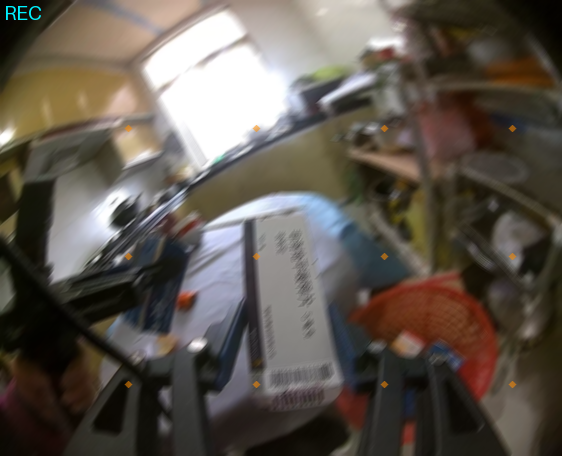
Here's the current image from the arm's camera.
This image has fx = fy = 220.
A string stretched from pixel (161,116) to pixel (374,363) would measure 262.7 cm.
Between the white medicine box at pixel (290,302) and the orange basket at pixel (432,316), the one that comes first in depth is the white medicine box.
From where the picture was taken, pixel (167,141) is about 189.7 cm away.
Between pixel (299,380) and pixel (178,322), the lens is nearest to pixel (299,380).
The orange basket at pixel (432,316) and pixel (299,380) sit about 33.0 cm from each other.
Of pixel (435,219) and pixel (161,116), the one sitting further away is pixel (161,116).
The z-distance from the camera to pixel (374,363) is 7.0 cm.
